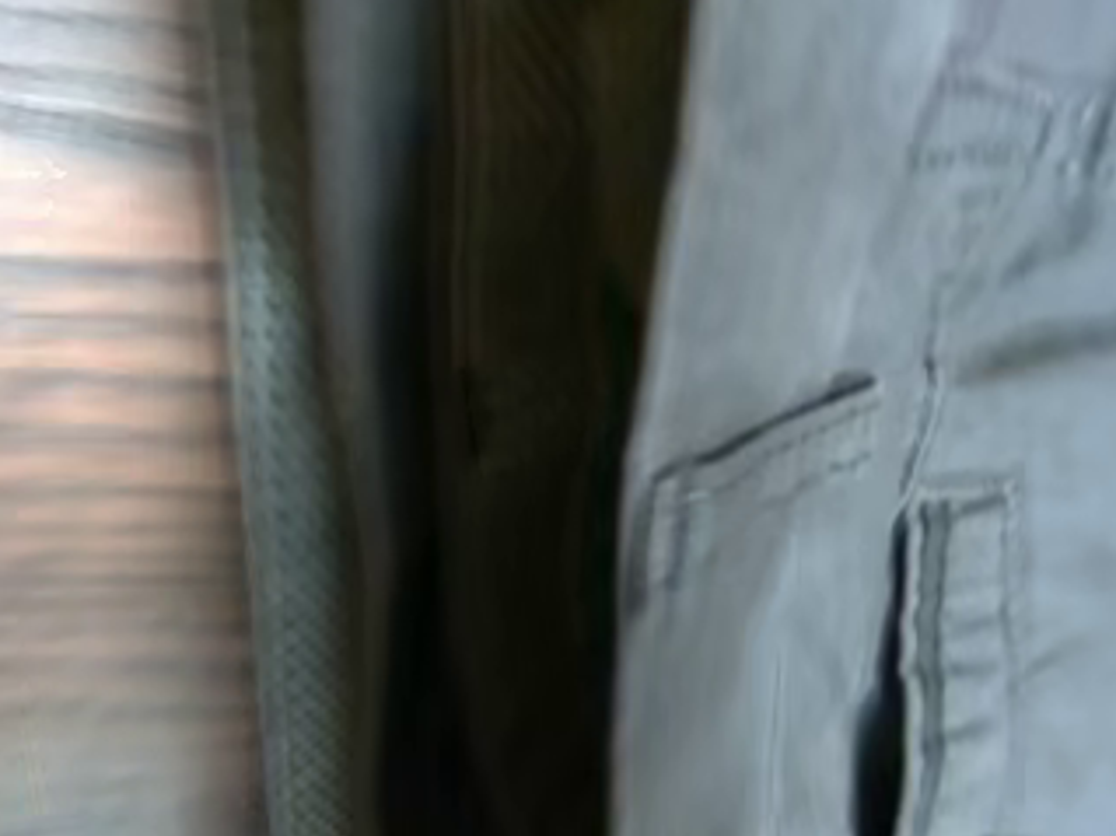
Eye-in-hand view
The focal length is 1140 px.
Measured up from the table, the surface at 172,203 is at 0 in.
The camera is 4 in above the table.
